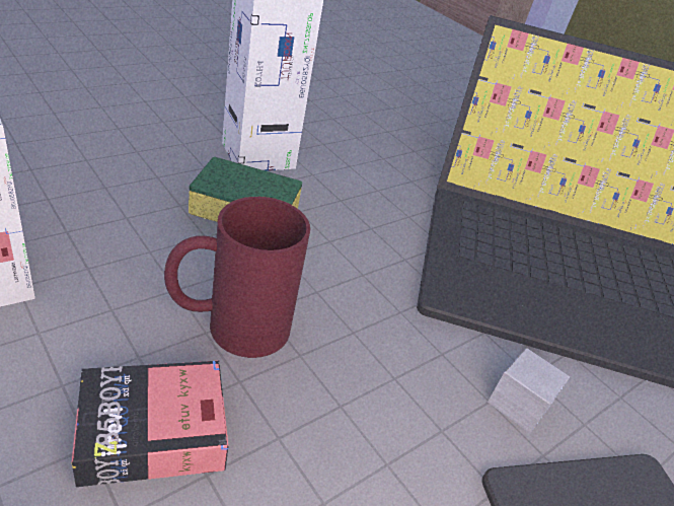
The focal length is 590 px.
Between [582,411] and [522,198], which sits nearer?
[582,411]

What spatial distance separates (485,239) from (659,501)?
0.30m

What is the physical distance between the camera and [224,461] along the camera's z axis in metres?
0.39

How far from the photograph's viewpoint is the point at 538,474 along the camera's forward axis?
430 mm

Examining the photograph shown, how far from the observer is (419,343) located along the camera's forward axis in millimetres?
521

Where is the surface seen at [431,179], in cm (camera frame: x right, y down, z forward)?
(12.0, -9.3, 74.8)

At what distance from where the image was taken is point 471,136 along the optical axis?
69.5cm

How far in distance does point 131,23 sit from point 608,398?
2.893ft

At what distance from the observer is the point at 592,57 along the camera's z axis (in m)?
0.66

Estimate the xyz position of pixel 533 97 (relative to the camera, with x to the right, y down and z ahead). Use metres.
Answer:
(0.226, -0.178, 0.679)

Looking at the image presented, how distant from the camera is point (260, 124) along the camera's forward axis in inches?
25.47

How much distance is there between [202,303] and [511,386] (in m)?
0.25

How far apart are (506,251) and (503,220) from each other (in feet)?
0.20

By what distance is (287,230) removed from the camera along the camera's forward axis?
18.35 inches

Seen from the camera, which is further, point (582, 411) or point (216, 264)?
point (582, 411)

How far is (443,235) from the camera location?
0.64 metres

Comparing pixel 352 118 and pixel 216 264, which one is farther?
pixel 352 118
